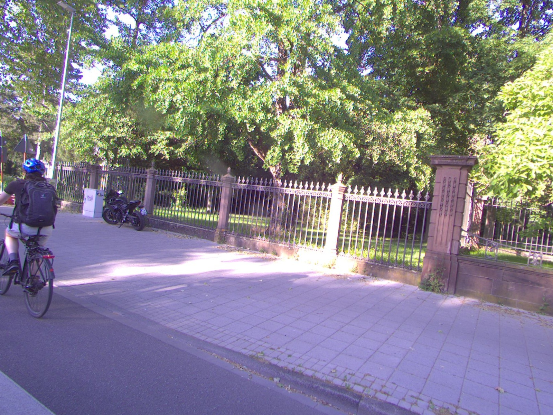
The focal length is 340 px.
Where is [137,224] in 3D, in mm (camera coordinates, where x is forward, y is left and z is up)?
(11192, 4417, -532)

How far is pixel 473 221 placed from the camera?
1319 centimetres

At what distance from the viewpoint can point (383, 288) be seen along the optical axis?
673 centimetres

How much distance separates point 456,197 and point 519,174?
1650mm

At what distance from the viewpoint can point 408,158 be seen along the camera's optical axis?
10113 mm

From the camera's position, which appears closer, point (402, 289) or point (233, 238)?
point (402, 289)

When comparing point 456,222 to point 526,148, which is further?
point 456,222

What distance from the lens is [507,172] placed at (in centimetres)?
517

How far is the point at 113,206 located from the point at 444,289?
10.1 meters

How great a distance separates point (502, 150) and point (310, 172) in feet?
64.9

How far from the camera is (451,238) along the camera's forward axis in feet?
22.1

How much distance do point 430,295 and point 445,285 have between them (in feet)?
1.50

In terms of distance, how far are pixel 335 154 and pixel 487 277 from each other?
4289 mm

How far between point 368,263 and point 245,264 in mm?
2838

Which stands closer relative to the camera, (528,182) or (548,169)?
(548,169)

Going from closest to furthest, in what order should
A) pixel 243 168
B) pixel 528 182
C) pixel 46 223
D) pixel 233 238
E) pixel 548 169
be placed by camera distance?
pixel 46 223
pixel 548 169
pixel 528 182
pixel 233 238
pixel 243 168

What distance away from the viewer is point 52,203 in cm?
397

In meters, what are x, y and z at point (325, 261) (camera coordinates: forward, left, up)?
(8.26, -1.20, -1.29)

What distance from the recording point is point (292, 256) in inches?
350

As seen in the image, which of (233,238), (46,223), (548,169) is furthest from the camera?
(233,238)

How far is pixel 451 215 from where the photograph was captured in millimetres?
6740

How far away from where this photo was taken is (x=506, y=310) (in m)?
5.89

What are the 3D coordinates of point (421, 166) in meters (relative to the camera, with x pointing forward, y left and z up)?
(9.99, -4.33, 1.19)
